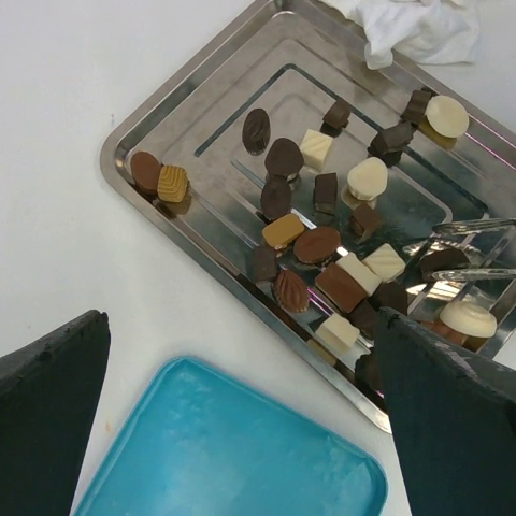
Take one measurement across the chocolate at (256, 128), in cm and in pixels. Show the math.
True span ≈ 3.9 cm
Edge pixels: (256, 109), (256, 155)
Span in the image = 155 - 109 = 46 px
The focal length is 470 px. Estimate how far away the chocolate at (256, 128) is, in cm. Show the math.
Distance from the camera = focal length * true span / span in the image = 470 * 3.9 / 46 = 39.8 cm
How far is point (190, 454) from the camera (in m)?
0.340
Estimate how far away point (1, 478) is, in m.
0.082
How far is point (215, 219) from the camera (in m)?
0.387
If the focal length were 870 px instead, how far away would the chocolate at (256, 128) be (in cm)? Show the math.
Distance from the camera = focal length * true span / span in the image = 870 * 3.9 / 46 = 73.8 cm
